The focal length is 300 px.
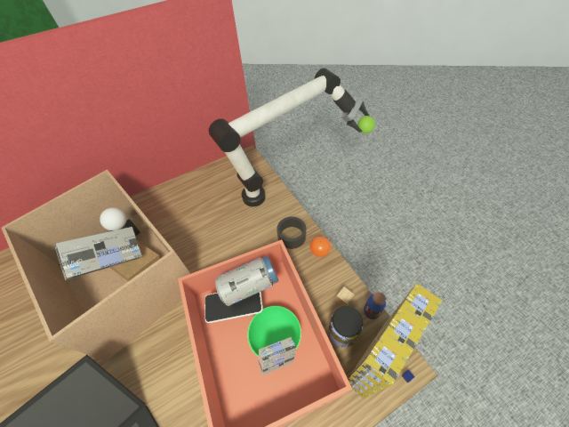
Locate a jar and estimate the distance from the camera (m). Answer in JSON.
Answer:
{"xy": [245, 280], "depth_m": 0.737}

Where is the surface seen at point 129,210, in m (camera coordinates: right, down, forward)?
(-0.546, -0.011, 1.046)

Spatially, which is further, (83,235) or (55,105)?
(83,235)

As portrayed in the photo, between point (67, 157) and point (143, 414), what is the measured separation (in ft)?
2.503

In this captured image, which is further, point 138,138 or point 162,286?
point 138,138

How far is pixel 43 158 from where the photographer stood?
884 mm

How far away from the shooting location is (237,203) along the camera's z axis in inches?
42.93

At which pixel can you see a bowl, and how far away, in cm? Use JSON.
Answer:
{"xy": [273, 328], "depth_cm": 81.7}

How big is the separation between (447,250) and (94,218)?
1.641 meters

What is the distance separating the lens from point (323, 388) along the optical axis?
2.402ft

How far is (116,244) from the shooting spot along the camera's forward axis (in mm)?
844

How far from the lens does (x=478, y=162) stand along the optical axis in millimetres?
1973

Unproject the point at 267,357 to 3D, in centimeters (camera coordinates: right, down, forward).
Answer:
(-3.8, 31.6, 65.4)

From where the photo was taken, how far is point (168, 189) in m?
1.145

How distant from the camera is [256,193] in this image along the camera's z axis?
1.048 metres

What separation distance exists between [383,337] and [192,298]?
541mm

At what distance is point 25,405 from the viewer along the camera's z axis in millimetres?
589

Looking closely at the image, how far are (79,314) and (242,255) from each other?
0.487 m
